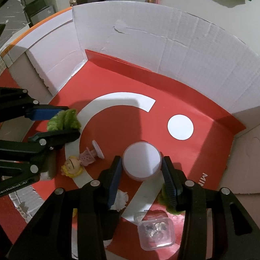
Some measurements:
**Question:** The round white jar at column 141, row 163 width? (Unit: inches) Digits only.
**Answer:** 1.4

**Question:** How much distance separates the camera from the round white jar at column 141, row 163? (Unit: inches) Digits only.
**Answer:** 4.2

